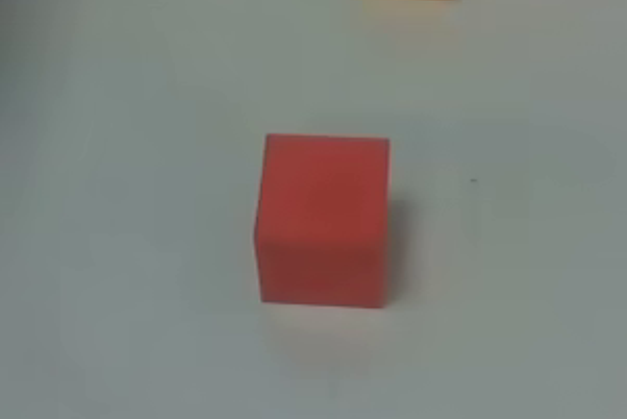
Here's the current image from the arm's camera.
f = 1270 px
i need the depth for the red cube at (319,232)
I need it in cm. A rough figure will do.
About 38 centimeters.
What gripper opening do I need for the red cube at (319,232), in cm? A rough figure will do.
About 4 centimeters.
